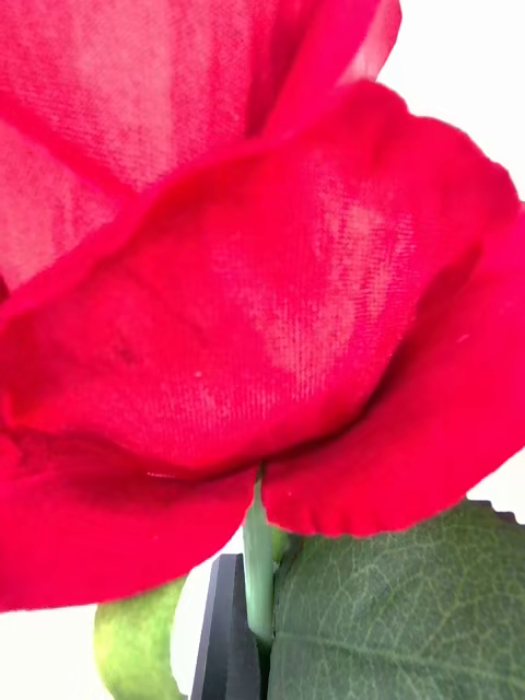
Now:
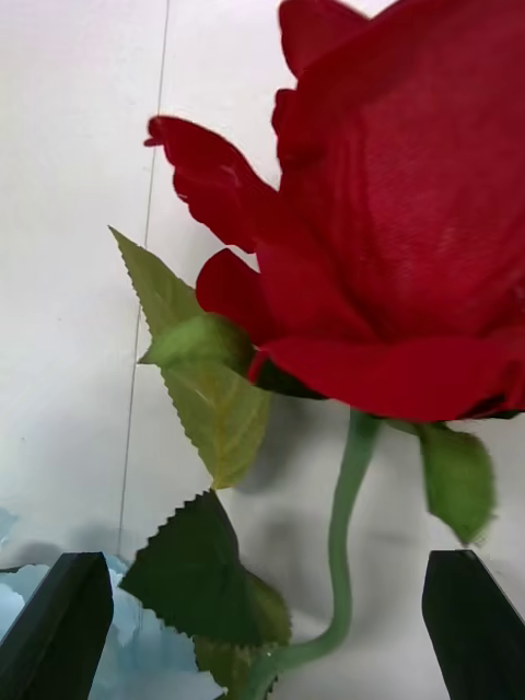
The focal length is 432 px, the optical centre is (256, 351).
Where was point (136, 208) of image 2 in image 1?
out of view
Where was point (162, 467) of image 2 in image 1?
out of view
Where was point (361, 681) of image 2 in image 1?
out of view
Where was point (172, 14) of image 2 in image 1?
out of view
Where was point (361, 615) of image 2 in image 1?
out of view
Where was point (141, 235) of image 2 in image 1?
out of view
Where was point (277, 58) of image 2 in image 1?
out of view
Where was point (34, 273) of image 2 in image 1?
out of view
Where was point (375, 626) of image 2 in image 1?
out of view
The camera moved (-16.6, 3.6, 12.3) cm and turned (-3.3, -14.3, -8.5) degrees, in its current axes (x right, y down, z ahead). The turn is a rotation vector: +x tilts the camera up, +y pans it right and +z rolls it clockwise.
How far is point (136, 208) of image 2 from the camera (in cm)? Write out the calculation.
In image 1: out of view, so can't triangulate
Estimated depth ≈ 14.0 cm
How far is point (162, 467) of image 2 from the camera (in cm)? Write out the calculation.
In image 1: out of view, so can't triangulate
Estimated depth ≈ 13.9 cm
